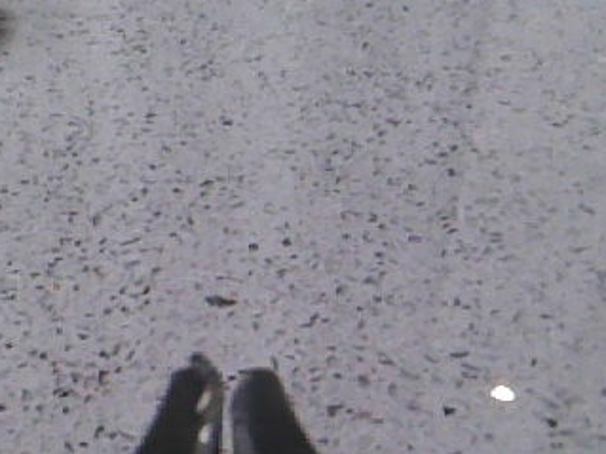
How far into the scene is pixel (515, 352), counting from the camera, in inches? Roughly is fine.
Approx. 7 in.
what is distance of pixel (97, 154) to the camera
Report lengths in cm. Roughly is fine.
Approx. 23 cm.
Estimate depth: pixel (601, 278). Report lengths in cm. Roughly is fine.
Approx. 20 cm.
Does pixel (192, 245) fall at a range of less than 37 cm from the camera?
Yes.
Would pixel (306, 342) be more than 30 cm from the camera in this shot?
No.
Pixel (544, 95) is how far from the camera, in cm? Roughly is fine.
Approx. 26 cm.
